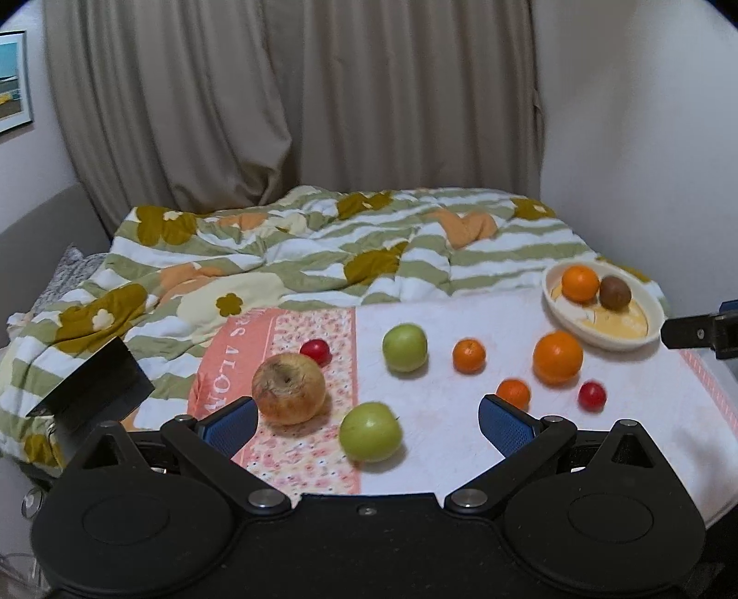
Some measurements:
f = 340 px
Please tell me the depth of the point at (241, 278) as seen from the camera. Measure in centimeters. 84.3 centimeters
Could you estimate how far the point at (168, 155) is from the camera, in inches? 45.3 inches
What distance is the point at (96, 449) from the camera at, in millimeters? 70 millimeters
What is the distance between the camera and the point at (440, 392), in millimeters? 354 millimeters
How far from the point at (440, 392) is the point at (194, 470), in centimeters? 30.9 centimeters
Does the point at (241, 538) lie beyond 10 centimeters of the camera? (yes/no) no
